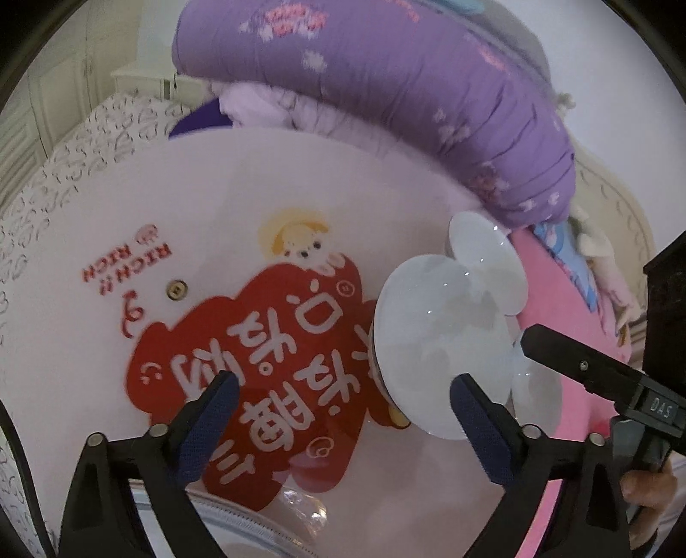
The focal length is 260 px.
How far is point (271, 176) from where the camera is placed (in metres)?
0.22

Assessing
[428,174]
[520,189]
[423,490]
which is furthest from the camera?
[428,174]

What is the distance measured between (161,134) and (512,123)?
941mm

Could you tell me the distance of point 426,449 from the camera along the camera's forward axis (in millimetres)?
174

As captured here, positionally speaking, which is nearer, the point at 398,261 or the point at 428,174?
the point at 398,261

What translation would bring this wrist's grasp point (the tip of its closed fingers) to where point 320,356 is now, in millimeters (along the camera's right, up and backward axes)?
(-14, -1, -45)

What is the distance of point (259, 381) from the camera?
155mm

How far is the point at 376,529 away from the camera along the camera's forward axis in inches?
5.40

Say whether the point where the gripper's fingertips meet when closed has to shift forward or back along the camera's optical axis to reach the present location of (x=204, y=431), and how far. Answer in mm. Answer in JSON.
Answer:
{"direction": "back", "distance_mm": 58}

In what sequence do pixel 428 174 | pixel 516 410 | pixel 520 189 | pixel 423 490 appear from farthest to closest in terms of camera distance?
pixel 428 174, pixel 520 189, pixel 516 410, pixel 423 490

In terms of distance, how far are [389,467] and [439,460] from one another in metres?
0.04

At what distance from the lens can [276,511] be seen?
0.408 ft

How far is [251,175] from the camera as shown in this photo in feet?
0.70

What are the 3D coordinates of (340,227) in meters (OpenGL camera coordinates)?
(-0.001, 0.063, -0.225)

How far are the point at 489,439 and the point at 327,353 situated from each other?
124 mm

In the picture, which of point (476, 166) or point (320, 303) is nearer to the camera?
point (320, 303)

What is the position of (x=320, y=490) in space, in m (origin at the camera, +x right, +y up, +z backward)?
(-0.013, -0.118, -0.140)

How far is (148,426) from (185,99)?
1039 millimetres

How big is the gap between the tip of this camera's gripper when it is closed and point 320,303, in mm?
70

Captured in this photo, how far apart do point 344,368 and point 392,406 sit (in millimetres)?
44

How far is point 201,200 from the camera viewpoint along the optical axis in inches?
7.32

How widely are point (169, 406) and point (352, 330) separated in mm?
133

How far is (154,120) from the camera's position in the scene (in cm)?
60.6

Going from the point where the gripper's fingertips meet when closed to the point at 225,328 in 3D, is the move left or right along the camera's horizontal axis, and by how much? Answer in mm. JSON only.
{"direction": "left", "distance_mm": 73}

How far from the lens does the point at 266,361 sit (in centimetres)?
16.2

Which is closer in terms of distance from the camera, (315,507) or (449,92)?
(315,507)

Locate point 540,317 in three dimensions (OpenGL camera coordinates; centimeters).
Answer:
(50.4, -4.0, -55.5)
